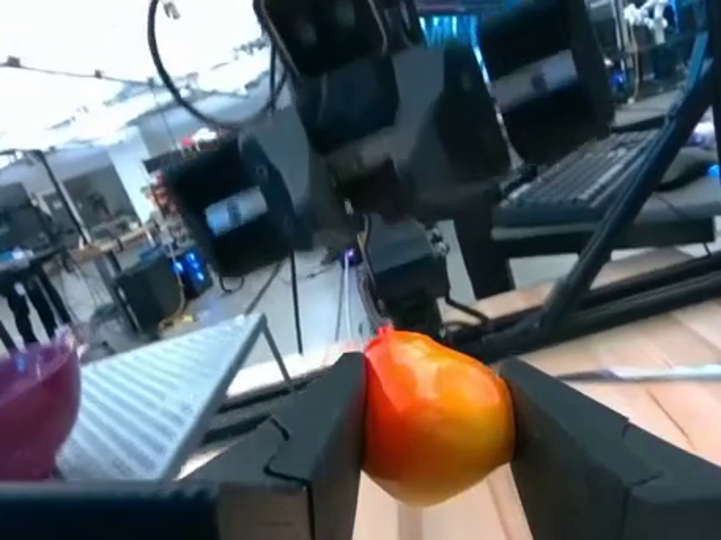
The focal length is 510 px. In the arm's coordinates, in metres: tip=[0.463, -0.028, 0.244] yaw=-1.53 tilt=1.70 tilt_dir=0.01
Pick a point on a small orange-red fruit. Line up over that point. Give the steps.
Small orange-red fruit: at (433, 413)
Spot straight below the gripper: below the picture
Gap right in the picture ≈ -0.001 m
Gap up in the picture ≈ -0.021 m (measured parallel to the ground, though from here the point appears above the landing spot)
Picture right, in the arm's axes = (cos(yaw), sin(yaw)) = (cos(-1.53), sin(-1.53)) = (0.041, -0.999)
Picture up, in the arm's axes = (-sin(yaw), cos(yaw)) = (0.999, 0.041)
Move = gap right × picture right + gap up × picture up = -0.001 × (0.041, -0.999) + (-0.021) × (0.999, 0.041) = (-0.021, 0.000) m
New position = tip + move = (0.463, -0.028) + (-0.021, 0.000) = (0.442, -0.028) m
Length of the move = √((-0.021)² + 0.000²) = 0.021 m
Already lined up (within 0.02 m)? 0.021 ≥ 0.02, so no
